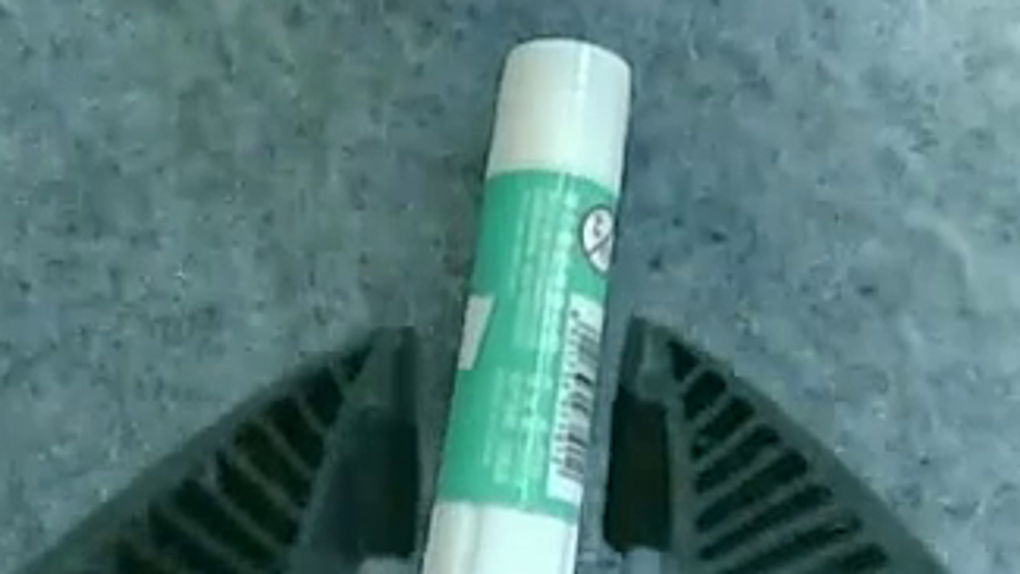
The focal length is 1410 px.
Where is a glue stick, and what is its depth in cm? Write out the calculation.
Pixel: (535, 318)
Edges: (461, 318), (601, 337)
Span in the image = √((601 - 461)² + (337 - 318)²) = 141 px
True span ≈ 2.0 cm
Distance from the camera = focal length × true span / span in the image = 1410 × 2.0 / 141 = 20.0 cm
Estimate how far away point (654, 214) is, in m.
0.215
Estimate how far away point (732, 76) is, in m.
0.224
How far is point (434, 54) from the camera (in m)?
0.237
